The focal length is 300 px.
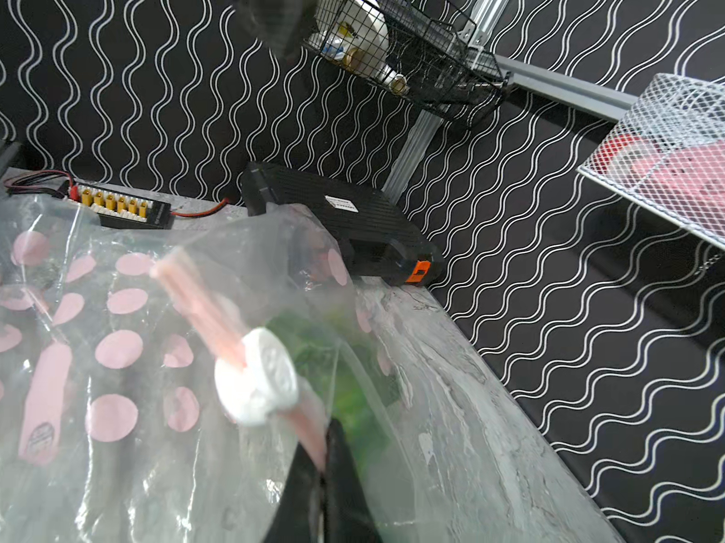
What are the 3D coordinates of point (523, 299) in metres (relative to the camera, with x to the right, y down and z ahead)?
(0.278, 0.045, 0.579)

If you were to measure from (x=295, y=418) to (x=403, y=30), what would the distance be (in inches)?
25.56

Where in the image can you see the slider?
(258,376)

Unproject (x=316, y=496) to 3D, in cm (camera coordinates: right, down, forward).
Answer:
(-1.0, 4.6, 6.7)

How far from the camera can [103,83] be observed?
0.409m

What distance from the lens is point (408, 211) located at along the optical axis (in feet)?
2.590

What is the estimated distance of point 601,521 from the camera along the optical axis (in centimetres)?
44.4

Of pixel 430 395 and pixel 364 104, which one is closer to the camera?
pixel 430 395

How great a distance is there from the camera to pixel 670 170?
0.351 meters

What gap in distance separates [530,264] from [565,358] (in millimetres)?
150

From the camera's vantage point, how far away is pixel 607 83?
483 mm

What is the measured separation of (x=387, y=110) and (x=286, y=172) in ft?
0.865

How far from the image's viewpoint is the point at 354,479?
0.233 ft

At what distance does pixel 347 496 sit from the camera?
66mm

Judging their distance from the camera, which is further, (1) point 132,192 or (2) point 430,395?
(1) point 132,192

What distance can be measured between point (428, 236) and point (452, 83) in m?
0.293

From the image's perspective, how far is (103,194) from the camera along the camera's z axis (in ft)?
1.288

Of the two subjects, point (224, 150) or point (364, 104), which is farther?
point (364, 104)
